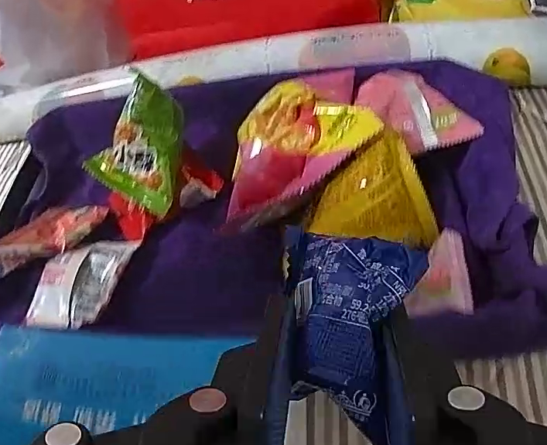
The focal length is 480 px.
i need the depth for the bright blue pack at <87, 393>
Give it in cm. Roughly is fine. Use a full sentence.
The bright blue pack at <87, 393> is at a depth of 18 cm.

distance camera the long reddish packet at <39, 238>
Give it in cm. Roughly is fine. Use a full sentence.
The long reddish packet at <39, 238> has a depth from the camera of 28 cm.

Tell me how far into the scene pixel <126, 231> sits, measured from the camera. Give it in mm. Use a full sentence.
The camera sees pixel <126, 231> at a depth of 302 mm.

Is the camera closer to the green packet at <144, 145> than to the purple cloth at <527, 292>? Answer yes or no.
no

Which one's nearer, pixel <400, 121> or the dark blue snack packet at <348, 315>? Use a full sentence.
From the camera's viewpoint, the closer of pixel <400, 121> and the dark blue snack packet at <348, 315> is the dark blue snack packet at <348, 315>.

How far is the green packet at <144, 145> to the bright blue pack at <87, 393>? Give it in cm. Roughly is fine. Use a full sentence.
From the green packet at <144, 145> to the bright blue pack at <87, 393> it is 15 cm.

